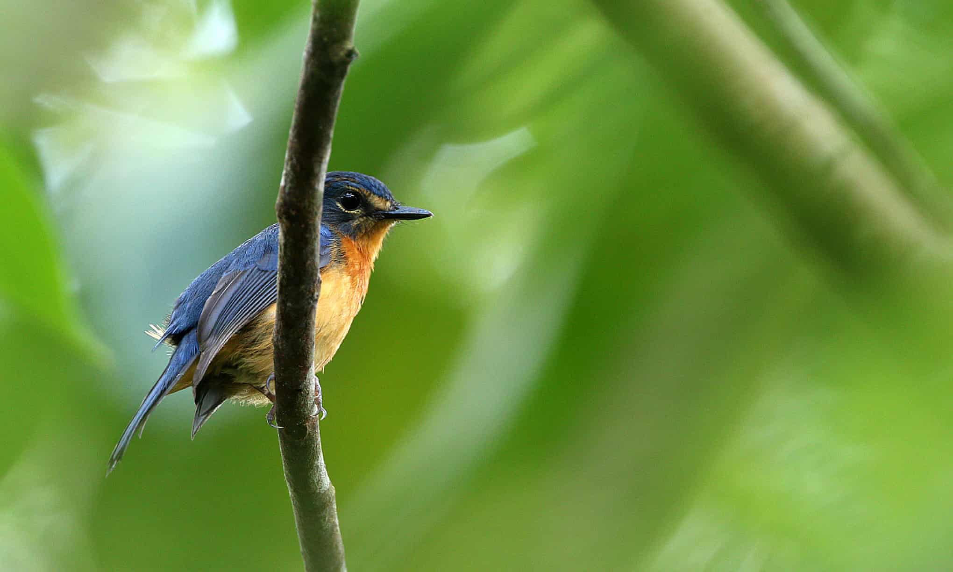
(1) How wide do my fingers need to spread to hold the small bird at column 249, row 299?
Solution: around 4.4 centimeters
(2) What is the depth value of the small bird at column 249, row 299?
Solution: around 39.7 centimeters
